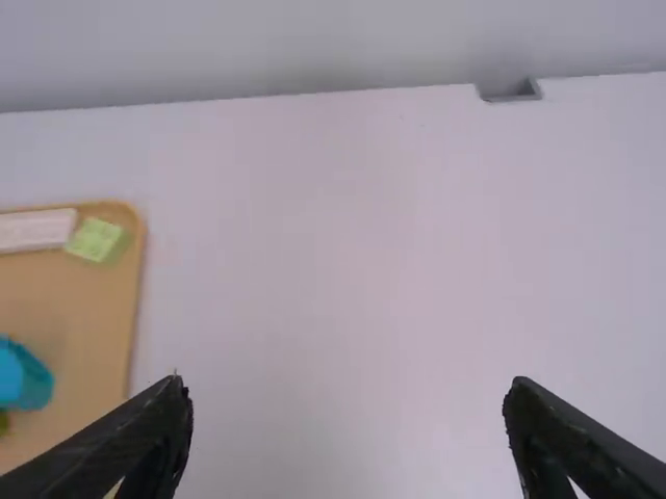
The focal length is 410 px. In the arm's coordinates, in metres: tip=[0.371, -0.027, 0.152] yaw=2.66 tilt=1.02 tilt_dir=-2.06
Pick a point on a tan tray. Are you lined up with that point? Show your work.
Tan tray: at (68, 307)
Where the gripper would land if lowered straight down: (344, 467)
Offset right in the image ≈ -0.203 m
Offset up in the image ≈ 0.105 m
Image right, in the arm's axes = (cos(yaw), sin(yaw)) = (cos(2.66), sin(2.66)) = (-0.886, 0.463)
Image up, in the arm's axes = (-sin(yaw), cos(yaw)) = (-0.463, -0.886)
Move = offset right * image right + offset up * image up = -0.203 * (-0.886, 0.463) + 0.105 * (-0.463, -0.886) = (0.131, -0.187) m
New position = tip + move = (0.371, -0.027) + (0.131, -0.187) = (0.502, -0.214) m
Distance to move = sqrt(0.131^2 + (-0.187)^2) = 0.228 m
Lined up (within 0.02 m)? 0.228 >= 0.02, so no
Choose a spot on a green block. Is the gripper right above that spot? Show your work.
Green block: at (98, 241)
Where the gripper would land if lowered straight down: (344, 467)
Offset right in the image ≈ -0.183 m
Offset up in the image ≈ 0.150 m
Image right, in the arm's axes = (cos(yaw), sin(yaw)) = (cos(2.66), sin(2.66)) = (-0.886, 0.463)
Image up, in the arm's axes = (-sin(yaw), cos(yaw)) = (-0.463, -0.886)
Move = offset right * image right + offset up * image up = -0.183 * (-0.886, 0.463) + 0.150 * (-0.463, -0.886) = (0.093, -0.218) m
New position = tip + move = (0.371, -0.027) + (0.093, -0.218) = (0.464, -0.245) m
Distance to move = sqrt(0.093^2 + (-0.218)^2) = 0.237 m
Lined up (within 0.02 m)? 0.237 >= 0.02, so no
